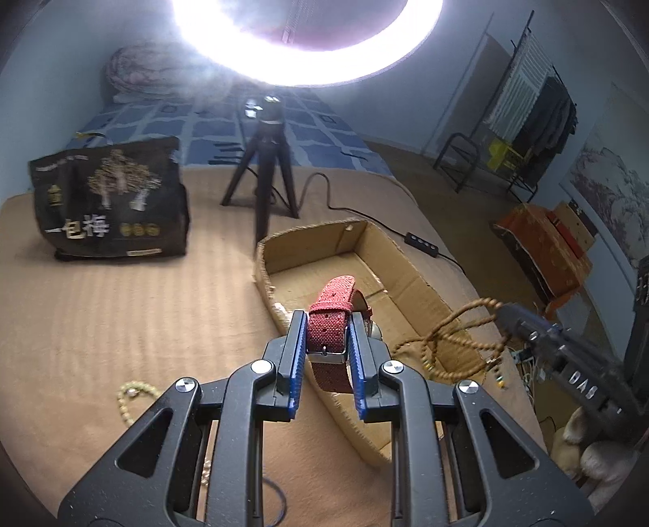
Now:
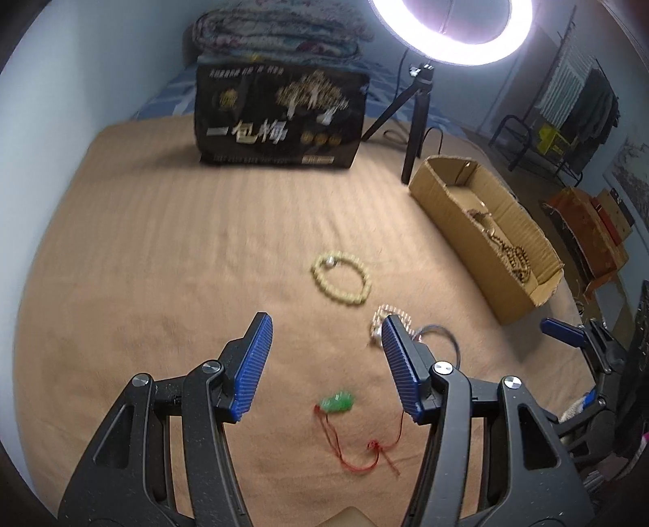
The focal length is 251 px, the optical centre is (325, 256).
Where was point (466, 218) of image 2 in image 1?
hidden
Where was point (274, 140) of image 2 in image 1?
[99, 233]
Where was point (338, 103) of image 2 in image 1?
[149, 182]
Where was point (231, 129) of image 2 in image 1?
[62, 226]
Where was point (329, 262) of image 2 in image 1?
[132, 393]
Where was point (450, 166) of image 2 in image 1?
[320, 236]
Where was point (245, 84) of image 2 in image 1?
[63, 176]
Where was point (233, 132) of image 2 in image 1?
[64, 229]
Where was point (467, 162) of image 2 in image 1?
[348, 225]
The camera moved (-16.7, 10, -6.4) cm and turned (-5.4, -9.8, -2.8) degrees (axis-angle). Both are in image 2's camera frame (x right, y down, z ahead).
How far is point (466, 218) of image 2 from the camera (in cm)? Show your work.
Match in image 1: hidden, so can't triangulate
Estimated depth: about 27.2 cm
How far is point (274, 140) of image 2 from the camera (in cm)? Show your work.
Match in image 1: (99, 233)
Lens distortion: too large to triangulate
Estimated depth: about 31.7 cm
